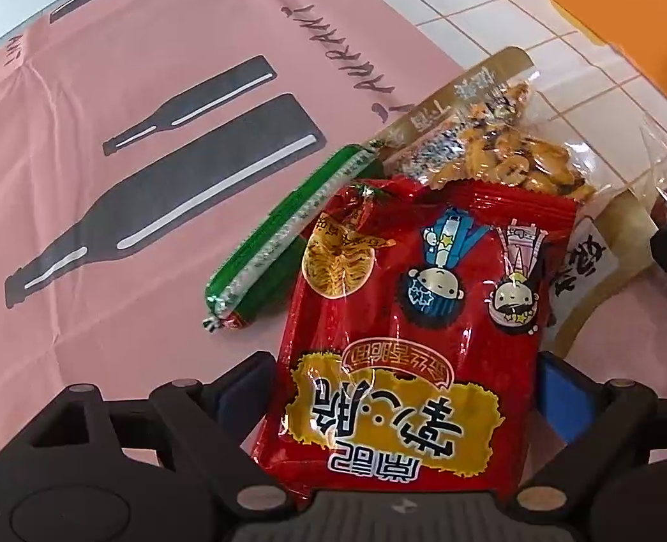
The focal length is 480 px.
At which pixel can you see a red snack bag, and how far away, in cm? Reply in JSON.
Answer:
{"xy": [408, 331], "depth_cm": 13.0}

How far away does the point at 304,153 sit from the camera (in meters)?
0.210

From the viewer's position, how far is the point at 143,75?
0.252 meters

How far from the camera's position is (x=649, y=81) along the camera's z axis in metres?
0.212

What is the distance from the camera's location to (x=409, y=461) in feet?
0.399

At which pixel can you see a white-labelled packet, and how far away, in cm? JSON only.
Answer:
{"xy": [587, 267], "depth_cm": 15.2}

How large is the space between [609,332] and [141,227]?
201 millimetres

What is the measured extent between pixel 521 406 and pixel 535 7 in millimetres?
250

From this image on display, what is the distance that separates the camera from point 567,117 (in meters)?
0.205

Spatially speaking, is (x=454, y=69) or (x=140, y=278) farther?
(x=454, y=69)

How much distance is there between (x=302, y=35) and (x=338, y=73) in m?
0.042

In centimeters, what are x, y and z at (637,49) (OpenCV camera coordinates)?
(16.8, -12.5, 20.7)

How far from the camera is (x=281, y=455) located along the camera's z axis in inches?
5.05

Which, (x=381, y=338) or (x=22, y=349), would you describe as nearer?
(x=381, y=338)

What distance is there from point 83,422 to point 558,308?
15.0 cm

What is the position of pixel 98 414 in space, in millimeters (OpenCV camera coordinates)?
(-48, 28, 84)

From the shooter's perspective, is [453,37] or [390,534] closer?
[390,534]

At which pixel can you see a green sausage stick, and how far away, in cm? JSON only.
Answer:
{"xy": [281, 235], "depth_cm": 16.5}

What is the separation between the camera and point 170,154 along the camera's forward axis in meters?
0.221

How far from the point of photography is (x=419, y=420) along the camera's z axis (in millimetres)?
124
